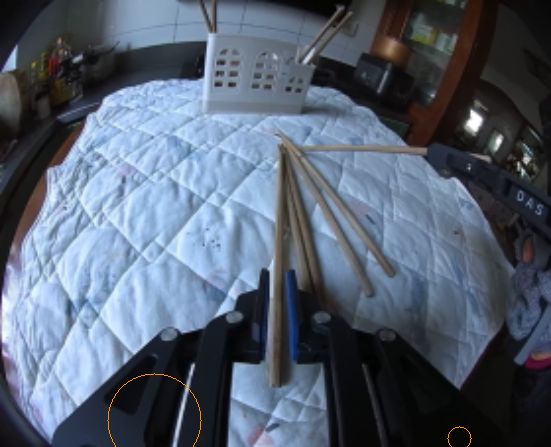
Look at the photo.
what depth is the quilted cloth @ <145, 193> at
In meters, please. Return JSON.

{"result_m": 0.178}

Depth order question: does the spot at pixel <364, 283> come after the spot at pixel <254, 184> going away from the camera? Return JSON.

{"result": false}

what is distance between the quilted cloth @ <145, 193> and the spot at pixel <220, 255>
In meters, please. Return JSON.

{"result_m": 0.106}

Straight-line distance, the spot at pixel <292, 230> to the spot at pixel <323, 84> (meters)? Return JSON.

{"result_m": 0.868}

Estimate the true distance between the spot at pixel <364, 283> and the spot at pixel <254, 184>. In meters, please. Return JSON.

{"result_m": 0.140}

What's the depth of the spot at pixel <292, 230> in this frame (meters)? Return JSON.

{"result_m": 0.183}

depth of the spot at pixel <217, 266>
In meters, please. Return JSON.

{"result_m": 0.150}

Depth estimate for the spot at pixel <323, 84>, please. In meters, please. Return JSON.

{"result_m": 0.773}

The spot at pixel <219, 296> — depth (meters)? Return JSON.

{"result_m": 0.136}

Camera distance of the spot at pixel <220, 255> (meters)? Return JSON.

{"result_m": 0.155}

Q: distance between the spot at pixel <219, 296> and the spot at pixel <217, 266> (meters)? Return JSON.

{"result_m": 0.023}

